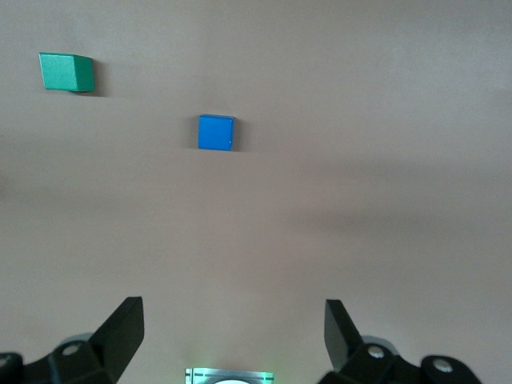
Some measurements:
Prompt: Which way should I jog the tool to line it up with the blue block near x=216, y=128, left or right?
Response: That's left.

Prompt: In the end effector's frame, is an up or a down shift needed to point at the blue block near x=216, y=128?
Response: Move up.

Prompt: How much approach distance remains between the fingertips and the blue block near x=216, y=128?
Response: 32.4 cm along the approach axis.

